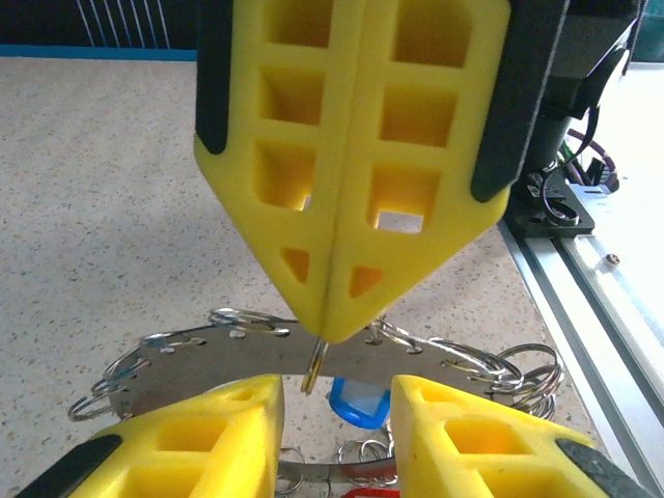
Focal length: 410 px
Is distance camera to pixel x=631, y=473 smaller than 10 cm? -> no
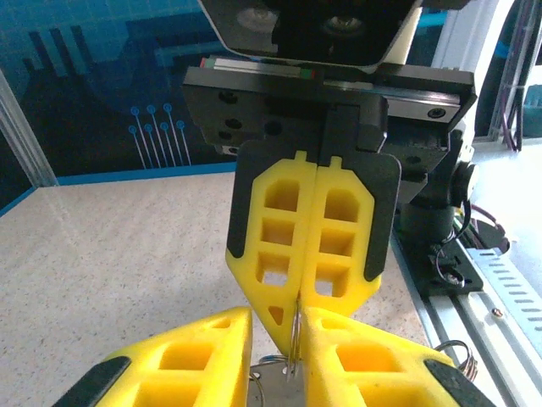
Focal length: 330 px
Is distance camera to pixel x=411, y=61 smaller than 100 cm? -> yes
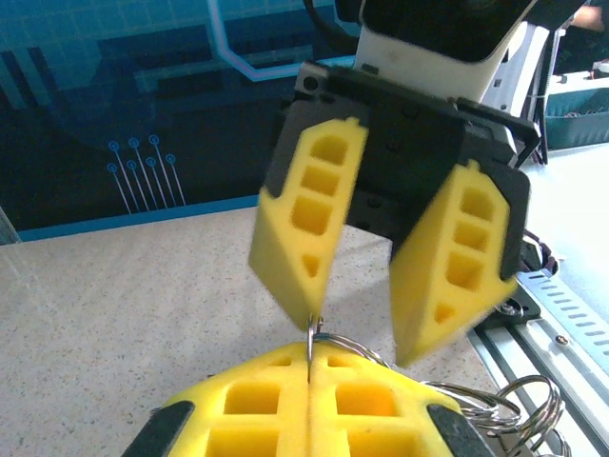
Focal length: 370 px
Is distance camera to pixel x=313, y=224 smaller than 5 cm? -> no
